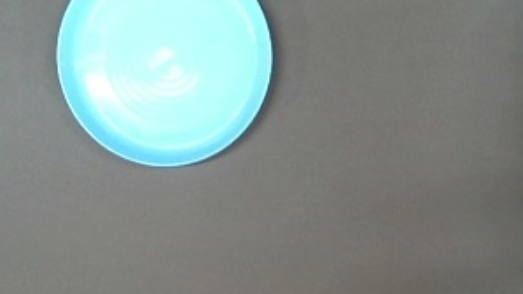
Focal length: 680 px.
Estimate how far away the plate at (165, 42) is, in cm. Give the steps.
Actual size ≈ 18.4 cm
Opposite edges: (58, 56), (271, 56)
Size in the image = 271 − 58 = 213 px
Distance = focal length × actual size / size in the image = 680 × 18.4 / 213 = 58.7 cm
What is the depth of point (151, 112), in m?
0.60
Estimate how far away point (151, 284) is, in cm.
62.0
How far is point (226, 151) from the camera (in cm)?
60.4
